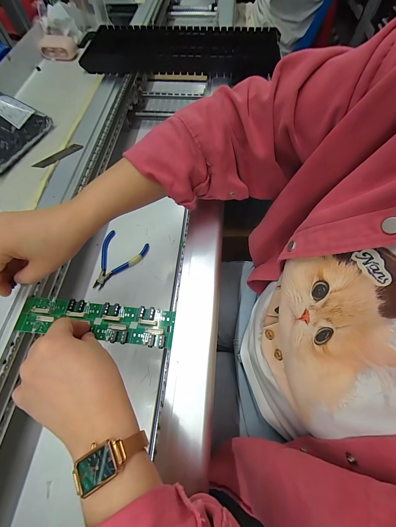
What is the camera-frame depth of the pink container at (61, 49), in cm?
50.8
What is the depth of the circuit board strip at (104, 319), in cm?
27.4
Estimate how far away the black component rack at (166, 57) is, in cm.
49.6
